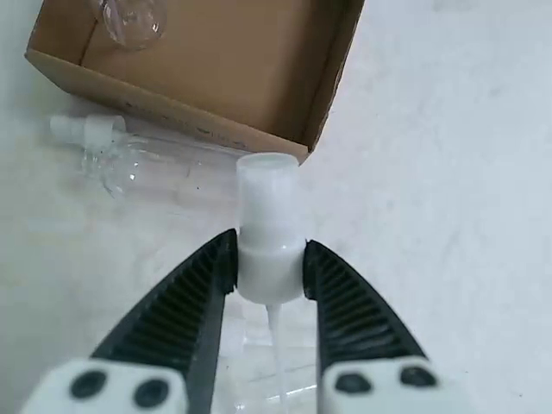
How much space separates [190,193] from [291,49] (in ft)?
0.44

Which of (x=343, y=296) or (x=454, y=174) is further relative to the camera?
(x=454, y=174)

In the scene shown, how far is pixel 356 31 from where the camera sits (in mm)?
303

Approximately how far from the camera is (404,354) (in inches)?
3.36

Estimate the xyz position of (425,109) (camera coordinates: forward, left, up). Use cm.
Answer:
(30.9, -11.3, 7.7)

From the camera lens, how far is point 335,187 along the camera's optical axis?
11.32 inches

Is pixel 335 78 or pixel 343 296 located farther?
pixel 335 78

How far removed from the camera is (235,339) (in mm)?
254

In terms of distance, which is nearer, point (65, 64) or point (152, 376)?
point (152, 376)

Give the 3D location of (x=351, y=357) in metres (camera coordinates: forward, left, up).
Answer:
(0.085, -0.015, -0.033)

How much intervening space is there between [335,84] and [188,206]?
122 mm

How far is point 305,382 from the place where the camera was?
26.2 cm

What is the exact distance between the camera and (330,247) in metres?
0.28

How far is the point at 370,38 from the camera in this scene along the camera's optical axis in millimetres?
306

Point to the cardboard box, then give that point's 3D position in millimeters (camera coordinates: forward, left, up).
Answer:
[172, 112], at (232, 65, 56)

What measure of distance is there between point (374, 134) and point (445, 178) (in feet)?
0.22

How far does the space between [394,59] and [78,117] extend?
0.774 ft

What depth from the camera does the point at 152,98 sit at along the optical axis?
8.60 inches
